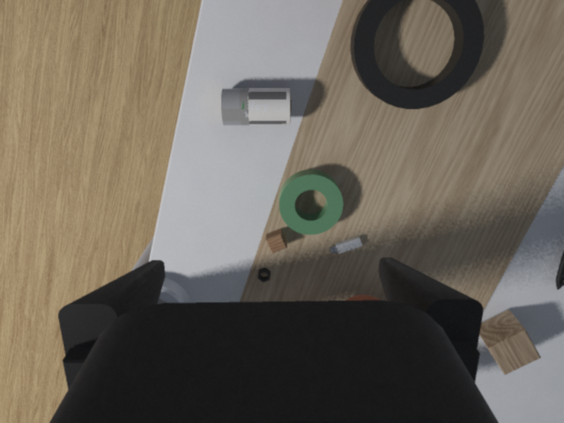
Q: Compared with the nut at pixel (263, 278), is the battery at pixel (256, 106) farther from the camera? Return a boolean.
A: False
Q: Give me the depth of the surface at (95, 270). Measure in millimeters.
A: I'd estimate 1195 mm.
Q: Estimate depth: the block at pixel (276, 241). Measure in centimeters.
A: Estimated at 47.3 cm.
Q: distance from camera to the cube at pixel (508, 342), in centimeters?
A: Its depth is about 48.5 cm.
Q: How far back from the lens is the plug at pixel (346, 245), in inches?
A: The plug at pixel (346, 245) sits about 19.1 in away.
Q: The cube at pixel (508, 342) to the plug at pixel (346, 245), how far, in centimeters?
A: 19.4 cm or so.
